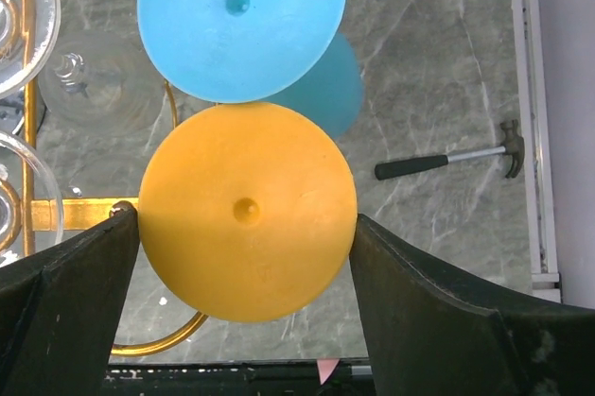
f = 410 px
Question: The small hammer, left of the hand or right of it?
Answer: Right.

Question: What forward distance along the gripper's pointing direction separates the fingertips from the blue bowl at column 241, row 1, in cm? A rough figure will do.
Answer: 6 centimetres.

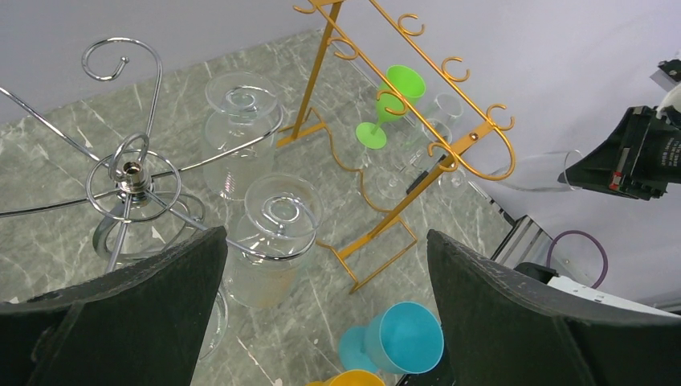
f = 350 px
Question: The gold rack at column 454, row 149, left of the hand or right of it?
Answer: Right.

Question: What forward distance along the gripper's pointing direction separates the fingertips from the gold rack, in cm? A rough figure will do.
Answer: 17 centimetres.

